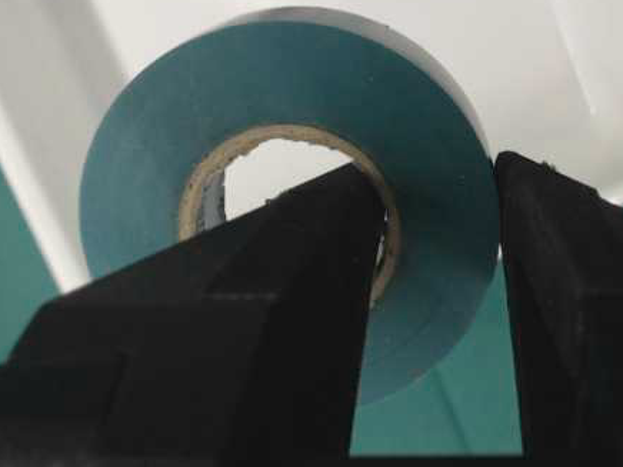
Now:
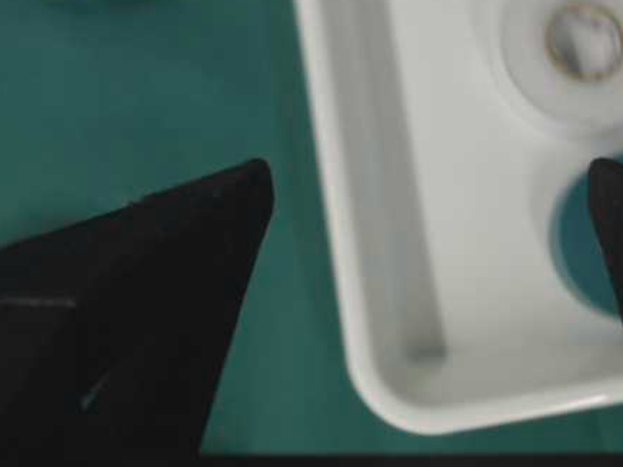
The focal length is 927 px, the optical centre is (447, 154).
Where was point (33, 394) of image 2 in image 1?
on the gripper
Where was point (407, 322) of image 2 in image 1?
hidden
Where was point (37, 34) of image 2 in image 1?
out of view
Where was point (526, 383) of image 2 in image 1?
hidden
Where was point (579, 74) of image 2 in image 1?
out of view
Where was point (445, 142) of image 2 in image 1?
[154, 35]
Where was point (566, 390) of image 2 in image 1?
hidden
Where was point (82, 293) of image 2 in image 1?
on the gripper
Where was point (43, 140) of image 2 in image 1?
out of view
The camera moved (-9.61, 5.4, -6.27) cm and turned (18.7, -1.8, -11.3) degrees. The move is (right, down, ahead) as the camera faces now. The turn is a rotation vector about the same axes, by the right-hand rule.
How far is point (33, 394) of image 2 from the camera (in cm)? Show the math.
Same point in image 1: it moves with the camera, so can't triangulate
Depth by eye ≈ 8.2 cm
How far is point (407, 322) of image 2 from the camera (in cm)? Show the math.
Same point in image 1: hidden, so can't triangulate
Depth by eye ≈ 38.8 cm
